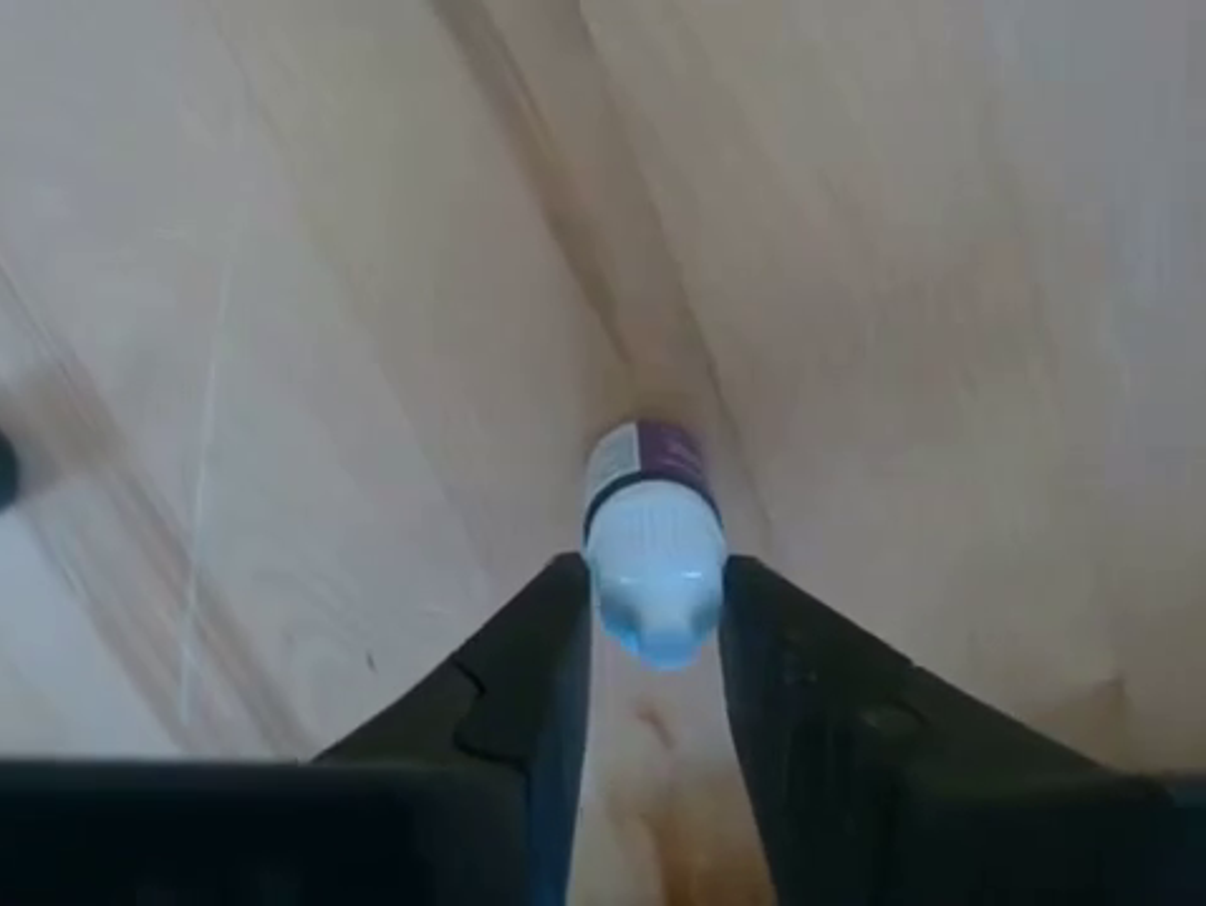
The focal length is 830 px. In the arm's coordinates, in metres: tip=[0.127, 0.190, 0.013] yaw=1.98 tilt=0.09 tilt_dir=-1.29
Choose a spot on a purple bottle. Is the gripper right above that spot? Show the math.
Purple bottle: at (652, 526)
Where the gripper would land: (660, 594)
Error right in the image ≈ -0.001 m
Error up in the image ≈ 0.013 m
Image right, in the arm's axes = (cos(yaw), sin(yaw)) = (cos(1.98), sin(1.98)) = (-0.398, 0.917)
Image up, in the arm's axes = (-sin(yaw), cos(yaw)) = (-0.917, -0.398)
Move = error right · image right + error up · image up = -0.001 · (-0.398, 0.917) + 0.013 · (-0.917, -0.398) = (-0.012, -0.006) m
Goal = tip + move = (0.127, 0.190) + (-0.012, -0.006) = (0.115, 0.184) m
Length of the move = √((-0.012)² + (-0.006)²) = 0.013 m
Lined up (within 0.02 m)? 0.013 < 0.02, so yes
